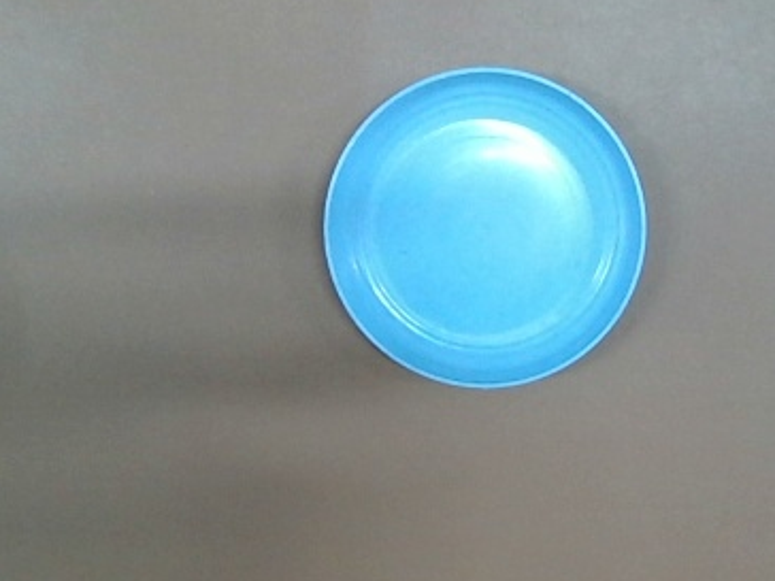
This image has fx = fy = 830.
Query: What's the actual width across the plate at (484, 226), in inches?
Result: 7.8 in.
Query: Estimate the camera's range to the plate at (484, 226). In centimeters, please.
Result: 51.7 cm.
